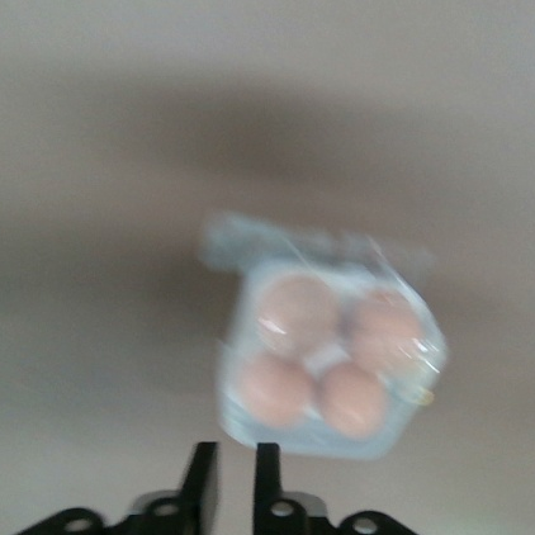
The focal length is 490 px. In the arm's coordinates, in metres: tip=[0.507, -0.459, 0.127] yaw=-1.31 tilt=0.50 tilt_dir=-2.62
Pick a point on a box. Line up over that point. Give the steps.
Box: pixel (330, 355)
Where the gripper would land: (213, 269)
Offset right in the picture ~ 0.062 m
Offset up in the picture ~ -0.048 m
Picture right, in the arm's axes = (cos(yaw), sin(yaw)) = (cos(-1.31), sin(-1.31)) = (0.258, -0.966)
Picture up, in the arm's axes = (-sin(yaw), cos(yaw)) = (0.966, 0.258)
Move = offset right * picture right + offset up * picture up = 0.062 * (0.258, -0.966) + (-0.048) * (0.966, 0.258) = (-0.030, -0.072) m
Goal = tip + move = (0.507, -0.459) + (-0.030, -0.072) = (0.477, -0.531) m
Distance to move = sqrt((-0.030)**2 + (-0.072)**2) = 0.078 m
Lined up before moving (within 0.02 m)? 0.078 >= 0.02, so no
